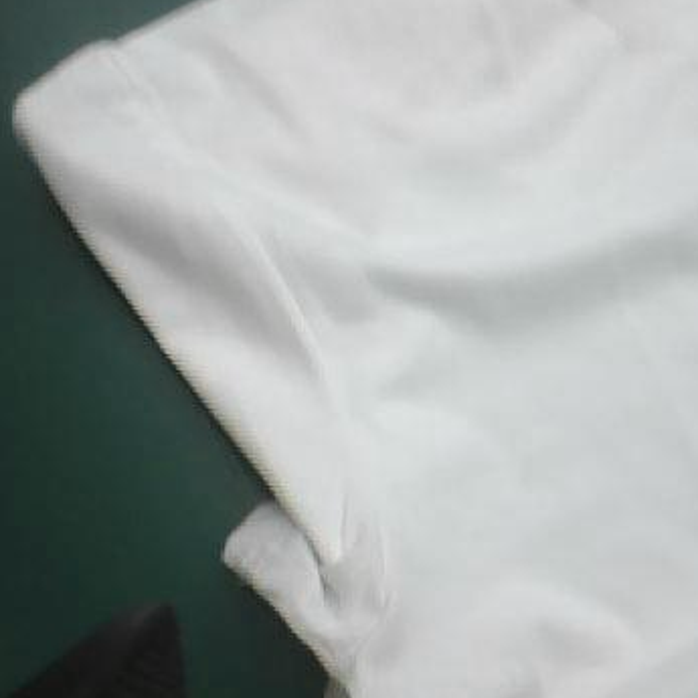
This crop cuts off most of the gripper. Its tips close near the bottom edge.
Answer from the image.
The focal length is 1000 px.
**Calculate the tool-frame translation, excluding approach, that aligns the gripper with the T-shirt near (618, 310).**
0.059m right, then 0.023m down

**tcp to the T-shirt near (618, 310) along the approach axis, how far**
0.254m

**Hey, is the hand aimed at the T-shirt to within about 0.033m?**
nope

